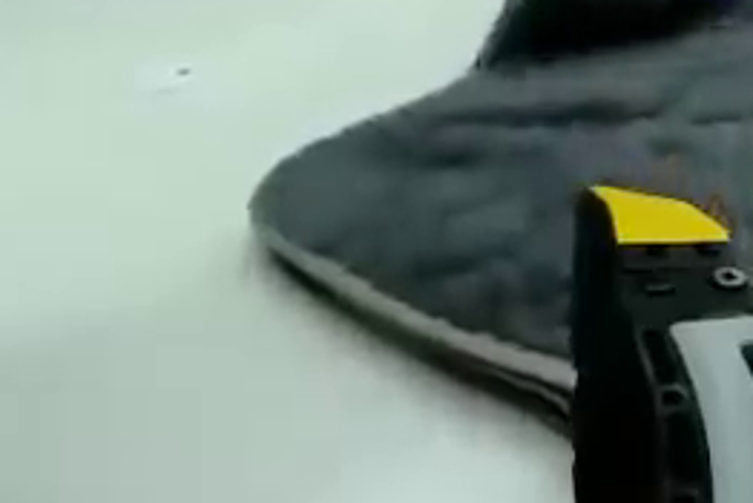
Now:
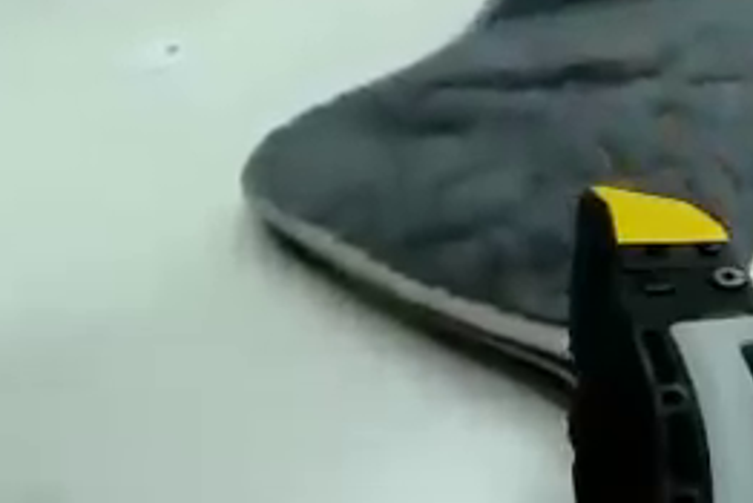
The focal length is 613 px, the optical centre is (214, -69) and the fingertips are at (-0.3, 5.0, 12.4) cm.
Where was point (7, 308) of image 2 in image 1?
[11, 319]
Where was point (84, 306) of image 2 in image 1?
[90, 322]
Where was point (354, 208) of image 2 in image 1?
[361, 239]
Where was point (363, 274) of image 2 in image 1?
[369, 304]
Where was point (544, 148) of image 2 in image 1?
[548, 183]
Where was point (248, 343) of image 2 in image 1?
[252, 366]
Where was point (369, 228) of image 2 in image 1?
[375, 259]
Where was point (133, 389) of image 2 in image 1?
[137, 406]
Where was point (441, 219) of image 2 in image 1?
[445, 251]
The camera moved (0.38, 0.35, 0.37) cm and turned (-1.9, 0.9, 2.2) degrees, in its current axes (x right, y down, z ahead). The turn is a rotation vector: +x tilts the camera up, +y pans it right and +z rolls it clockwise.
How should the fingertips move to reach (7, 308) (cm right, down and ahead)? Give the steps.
In image 1: (11, 319)
Lens distortion: too large to triangulate
Depth ≈ 18.8 cm
Right of the camera ≈ -7.8 cm
Down from the camera ≈ 14.2 cm
From the fingertips = (right, down, depth) - fingertips = (-7.8, 14.2, 18.8) - (-0.3, 5.0, 12.4) = (-7.5, 9.2, 6.4) cm
Would closing now pinch that exact spot? no
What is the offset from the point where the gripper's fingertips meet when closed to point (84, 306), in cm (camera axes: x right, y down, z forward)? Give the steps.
In image 1: (90, 322)
Lens distortion: too large to triangulate
Depth ≈ 18.7 cm
Right of the camera ≈ -4.7 cm
Down from the camera ≈ 13.5 cm
From the fingertips = (right, down, depth) - fingertips = (-4.7, 13.5, 18.7) - (-0.3, 5.0, 12.4) = (-4.4, 8.5, 6.3) cm
Would closing now pinch that exact spot? no
